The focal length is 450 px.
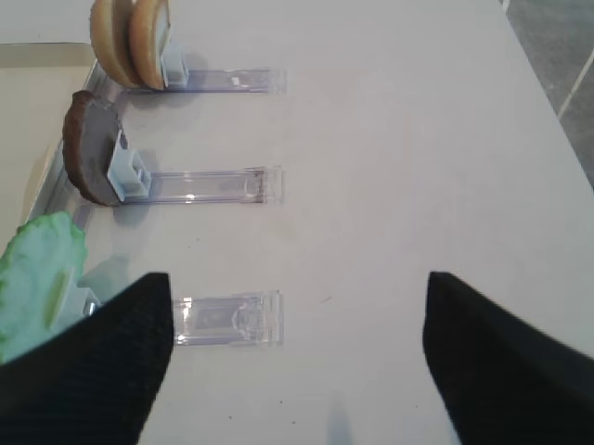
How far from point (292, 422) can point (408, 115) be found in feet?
0.763

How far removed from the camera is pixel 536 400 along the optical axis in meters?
0.071

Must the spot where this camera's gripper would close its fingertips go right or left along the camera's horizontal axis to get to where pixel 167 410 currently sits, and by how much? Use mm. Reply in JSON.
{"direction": "left", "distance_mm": 63}

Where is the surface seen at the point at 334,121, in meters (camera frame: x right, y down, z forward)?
(0.026, -0.065, 0.342)

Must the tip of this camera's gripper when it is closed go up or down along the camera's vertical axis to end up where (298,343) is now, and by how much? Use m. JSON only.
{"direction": "down", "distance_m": 0.047}

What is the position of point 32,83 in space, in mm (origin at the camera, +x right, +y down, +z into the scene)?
(-213, -100, 364)

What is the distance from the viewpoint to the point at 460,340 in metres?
0.100

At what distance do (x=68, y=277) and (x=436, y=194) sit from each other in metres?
0.224

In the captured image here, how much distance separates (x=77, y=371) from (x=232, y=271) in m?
0.195

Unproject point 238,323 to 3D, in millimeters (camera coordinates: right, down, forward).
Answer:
(-33, 63, 248)

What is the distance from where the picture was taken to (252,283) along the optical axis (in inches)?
10.33

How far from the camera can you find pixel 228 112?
0.347 meters

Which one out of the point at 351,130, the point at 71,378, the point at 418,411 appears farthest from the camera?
the point at 351,130

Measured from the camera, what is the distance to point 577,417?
0.061 m

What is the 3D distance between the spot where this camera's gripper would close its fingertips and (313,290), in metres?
0.140

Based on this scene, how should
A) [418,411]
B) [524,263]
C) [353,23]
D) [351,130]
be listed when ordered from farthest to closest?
[353,23], [351,130], [524,263], [418,411]

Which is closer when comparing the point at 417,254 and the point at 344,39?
the point at 417,254

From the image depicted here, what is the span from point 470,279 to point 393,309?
0.164 ft

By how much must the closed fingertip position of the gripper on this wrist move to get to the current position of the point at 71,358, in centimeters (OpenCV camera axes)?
(-3.7, 0.0, -4.6)

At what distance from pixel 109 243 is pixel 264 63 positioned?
197mm

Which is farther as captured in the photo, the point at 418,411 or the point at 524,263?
the point at 524,263

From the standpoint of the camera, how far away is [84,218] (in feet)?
0.947

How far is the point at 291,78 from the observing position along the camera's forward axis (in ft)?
1.217

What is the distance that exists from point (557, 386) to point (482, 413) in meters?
0.028

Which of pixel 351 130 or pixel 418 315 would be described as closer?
pixel 418 315

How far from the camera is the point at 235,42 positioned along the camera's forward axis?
400 mm

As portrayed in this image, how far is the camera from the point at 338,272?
0.877 feet
